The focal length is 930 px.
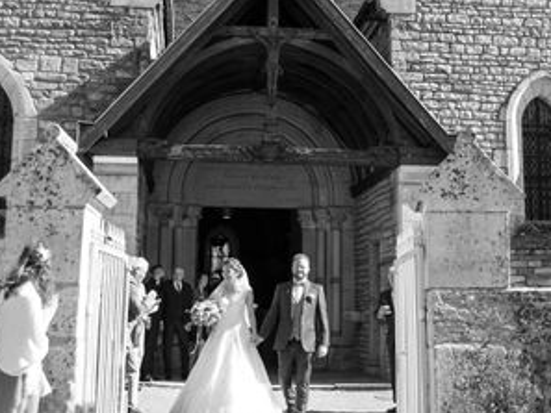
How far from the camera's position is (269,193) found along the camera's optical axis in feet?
49.5

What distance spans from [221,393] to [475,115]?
566 centimetres

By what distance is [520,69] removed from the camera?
42.4 ft

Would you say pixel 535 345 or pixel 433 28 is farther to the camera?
pixel 433 28

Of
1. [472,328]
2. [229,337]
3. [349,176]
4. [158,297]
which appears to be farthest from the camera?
[349,176]

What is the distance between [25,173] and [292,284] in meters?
4.15

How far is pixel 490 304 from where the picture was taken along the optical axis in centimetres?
626

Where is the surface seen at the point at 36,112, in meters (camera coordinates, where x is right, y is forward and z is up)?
(-3.21, 12.42, 1.27)

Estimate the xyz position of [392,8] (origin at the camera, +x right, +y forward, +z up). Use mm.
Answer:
(1626, 12721, 2756)

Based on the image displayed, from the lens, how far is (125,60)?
1251 cm

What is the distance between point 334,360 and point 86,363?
8.68 meters

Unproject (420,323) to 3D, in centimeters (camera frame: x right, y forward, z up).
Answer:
(99, 644, -79)

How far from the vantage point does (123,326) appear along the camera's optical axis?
763cm

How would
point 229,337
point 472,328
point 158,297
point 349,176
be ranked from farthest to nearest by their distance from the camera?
point 349,176 → point 158,297 → point 229,337 → point 472,328

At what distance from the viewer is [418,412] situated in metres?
6.45

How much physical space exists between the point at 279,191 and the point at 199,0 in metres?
4.28

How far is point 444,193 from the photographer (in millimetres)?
6278

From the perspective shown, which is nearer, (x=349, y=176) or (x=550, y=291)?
(x=550, y=291)

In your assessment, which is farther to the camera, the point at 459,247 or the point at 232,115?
the point at 232,115

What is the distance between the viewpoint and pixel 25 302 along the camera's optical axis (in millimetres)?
5605

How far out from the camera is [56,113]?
12432 millimetres

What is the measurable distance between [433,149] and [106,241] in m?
5.02

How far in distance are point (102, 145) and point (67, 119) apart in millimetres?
2329
